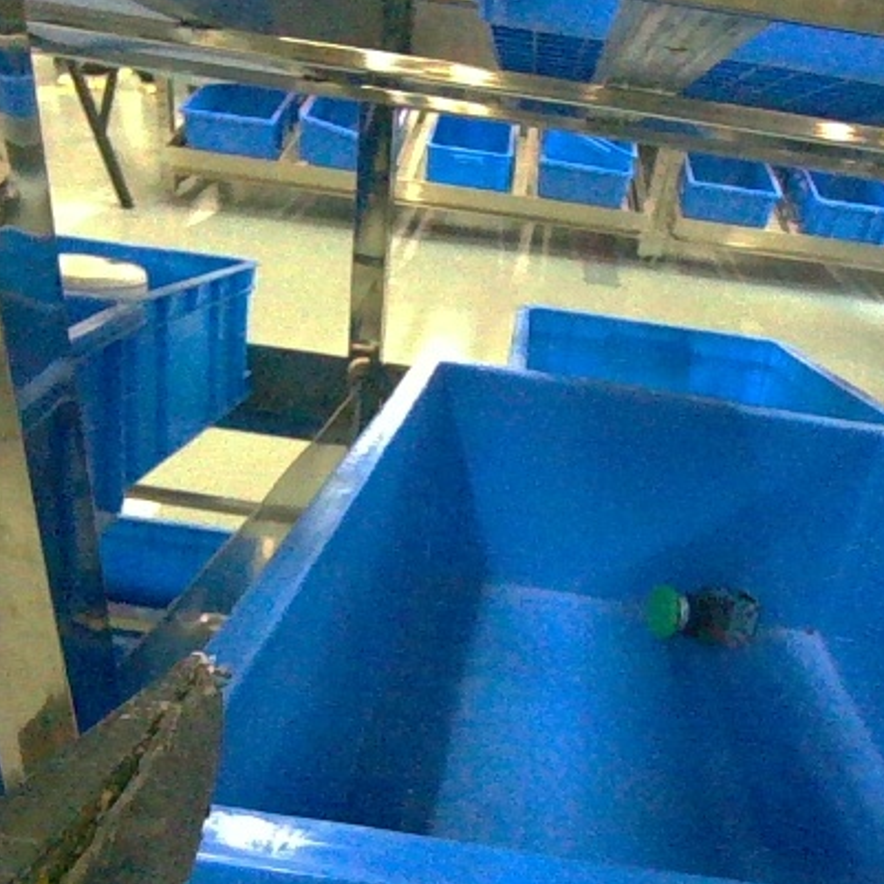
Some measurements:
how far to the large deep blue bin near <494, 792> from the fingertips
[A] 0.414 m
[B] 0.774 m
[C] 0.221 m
[A]

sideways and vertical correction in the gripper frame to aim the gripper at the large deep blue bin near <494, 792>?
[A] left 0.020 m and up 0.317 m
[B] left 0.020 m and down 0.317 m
[B]

